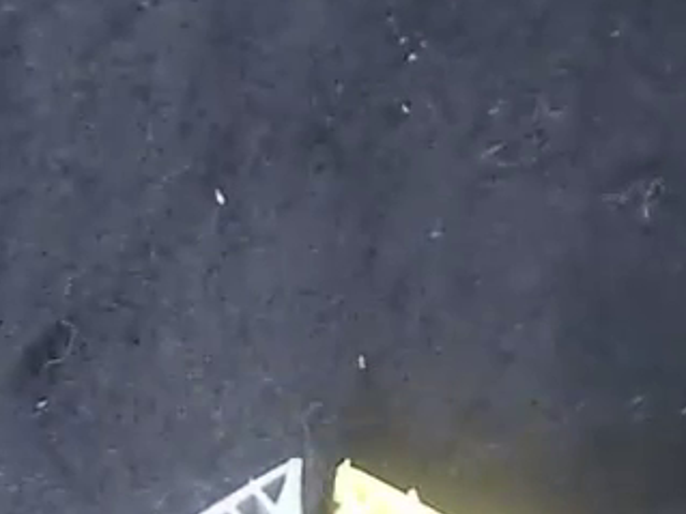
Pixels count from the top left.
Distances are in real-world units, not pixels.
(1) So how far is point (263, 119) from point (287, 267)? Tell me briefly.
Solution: Roughly 2.2 centimetres.
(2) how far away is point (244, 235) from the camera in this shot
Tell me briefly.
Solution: I'd say 14.3 centimetres.
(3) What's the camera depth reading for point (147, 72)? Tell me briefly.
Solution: Its depth is about 14.9 centimetres.
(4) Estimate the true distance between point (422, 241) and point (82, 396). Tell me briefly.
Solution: My estimate is 5.3 centimetres.
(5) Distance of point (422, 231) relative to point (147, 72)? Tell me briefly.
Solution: Straight line: 4.7 centimetres.
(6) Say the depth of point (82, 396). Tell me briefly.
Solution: 14.1 centimetres, roughly.
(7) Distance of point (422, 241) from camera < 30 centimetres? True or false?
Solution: True.
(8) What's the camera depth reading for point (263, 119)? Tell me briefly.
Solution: Its depth is about 14.6 centimetres.
